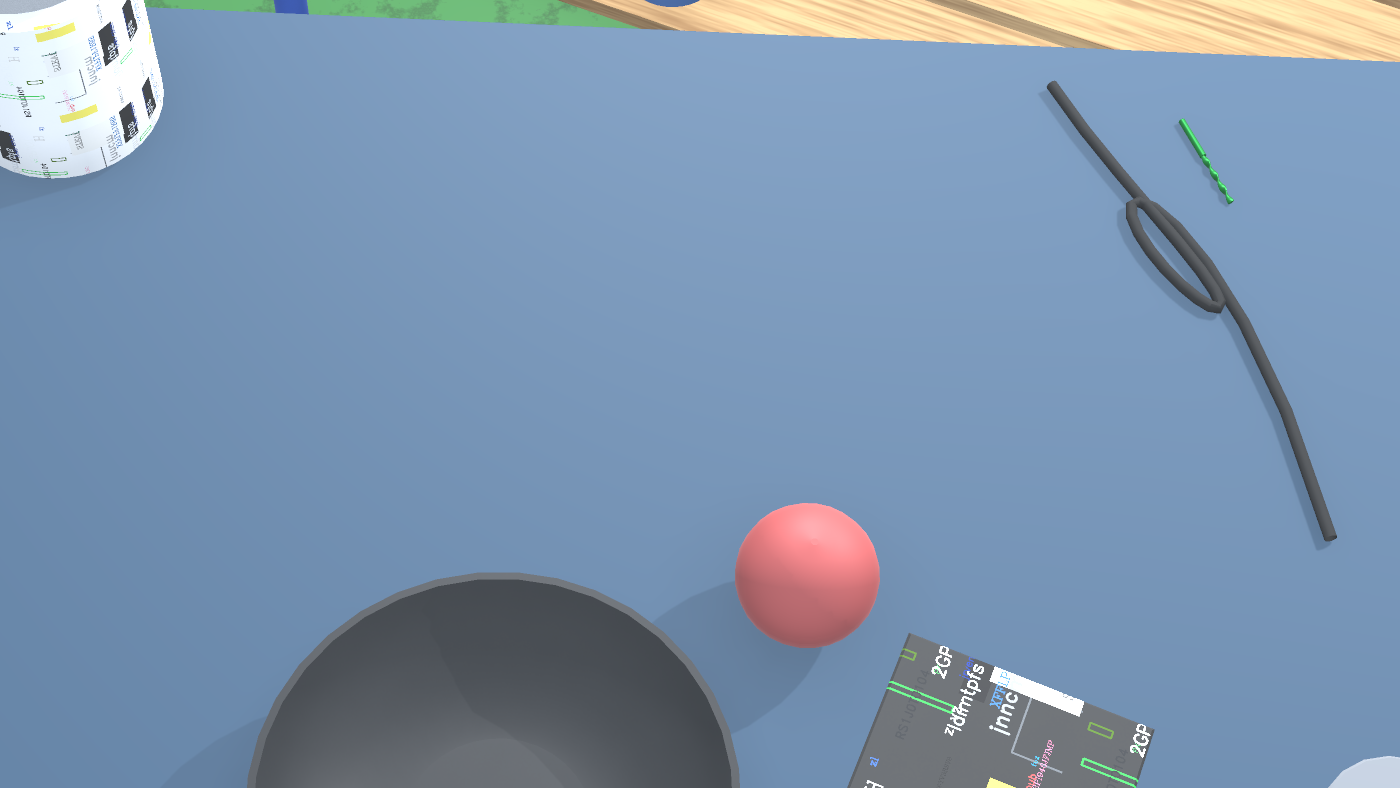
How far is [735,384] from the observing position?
0.94 metres

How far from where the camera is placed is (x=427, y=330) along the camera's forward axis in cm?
94.2

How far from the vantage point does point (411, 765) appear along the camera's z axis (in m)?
0.83

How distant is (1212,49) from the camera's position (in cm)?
176.5

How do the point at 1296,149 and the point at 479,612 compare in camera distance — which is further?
the point at 1296,149

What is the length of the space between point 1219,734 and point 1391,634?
89 mm

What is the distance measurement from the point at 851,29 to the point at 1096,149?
0.97 metres

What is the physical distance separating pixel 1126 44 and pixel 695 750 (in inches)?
42.68

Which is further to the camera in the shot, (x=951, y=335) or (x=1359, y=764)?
(x=951, y=335)

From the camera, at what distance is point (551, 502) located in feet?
2.96

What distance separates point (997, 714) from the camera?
2.094 ft

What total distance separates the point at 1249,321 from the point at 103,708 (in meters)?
0.51

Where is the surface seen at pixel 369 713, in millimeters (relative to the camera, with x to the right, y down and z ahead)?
(-126, 122, 833)

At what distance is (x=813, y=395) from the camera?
93.6 cm

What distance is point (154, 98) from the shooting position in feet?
3.19

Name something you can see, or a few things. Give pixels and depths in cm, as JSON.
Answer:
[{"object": "ball", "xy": [807, 575], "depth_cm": 83.1}]

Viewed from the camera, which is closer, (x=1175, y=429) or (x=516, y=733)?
(x=516, y=733)

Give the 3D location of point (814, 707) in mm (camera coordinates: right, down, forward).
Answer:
(45, 123, 861)
